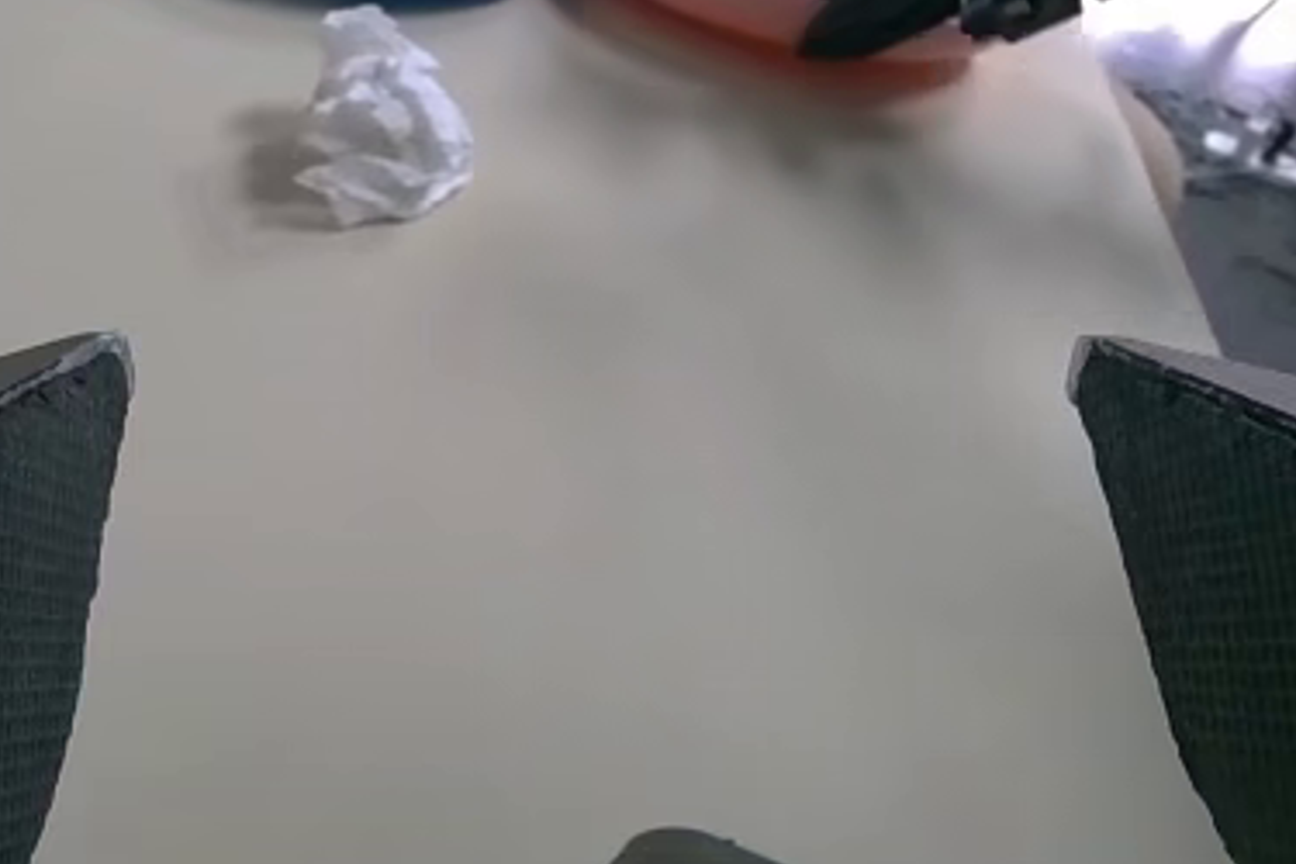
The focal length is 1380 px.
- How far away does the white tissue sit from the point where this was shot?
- 15.2 in
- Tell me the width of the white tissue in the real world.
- 1.9 in
